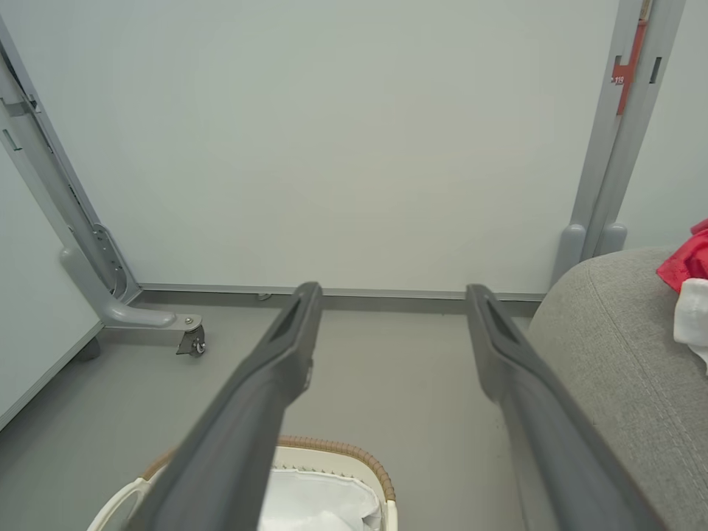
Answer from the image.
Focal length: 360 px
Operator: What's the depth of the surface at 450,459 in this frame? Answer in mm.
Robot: 529 millimeters.
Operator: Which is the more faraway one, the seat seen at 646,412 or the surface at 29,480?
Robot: The surface at 29,480.
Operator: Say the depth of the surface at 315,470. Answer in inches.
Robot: 17.6 inches.
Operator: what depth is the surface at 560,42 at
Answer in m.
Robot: 0.500 meters.
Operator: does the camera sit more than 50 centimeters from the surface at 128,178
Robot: Yep.
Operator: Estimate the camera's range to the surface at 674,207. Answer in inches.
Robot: 22.7 inches.
